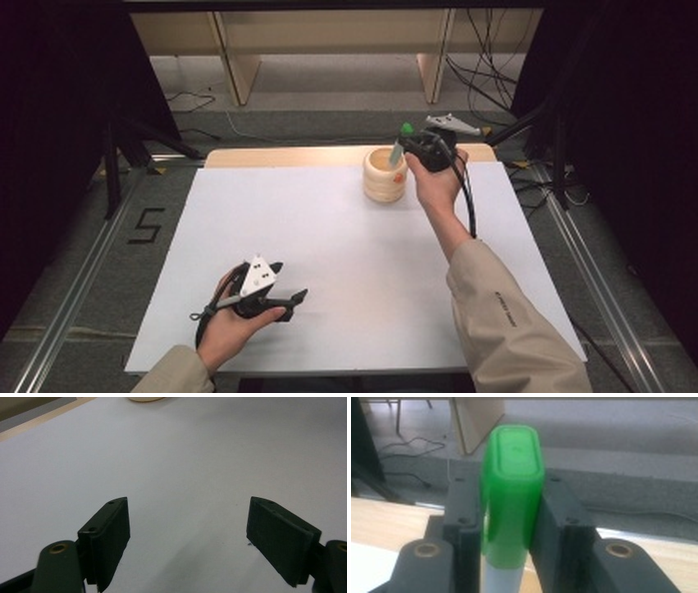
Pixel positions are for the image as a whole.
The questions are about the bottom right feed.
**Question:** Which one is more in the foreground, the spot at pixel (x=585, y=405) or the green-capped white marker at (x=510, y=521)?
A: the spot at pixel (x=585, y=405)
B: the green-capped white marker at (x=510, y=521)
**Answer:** B

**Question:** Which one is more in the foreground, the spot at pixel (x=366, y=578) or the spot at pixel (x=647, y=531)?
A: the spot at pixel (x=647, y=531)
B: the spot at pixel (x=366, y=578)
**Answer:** B

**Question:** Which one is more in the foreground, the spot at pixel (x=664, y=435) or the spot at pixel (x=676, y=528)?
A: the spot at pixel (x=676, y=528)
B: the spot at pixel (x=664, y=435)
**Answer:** A

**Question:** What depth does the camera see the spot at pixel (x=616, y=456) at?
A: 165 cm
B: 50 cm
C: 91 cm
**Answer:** A

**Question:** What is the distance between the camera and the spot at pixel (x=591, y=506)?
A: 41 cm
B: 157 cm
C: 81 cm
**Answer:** B

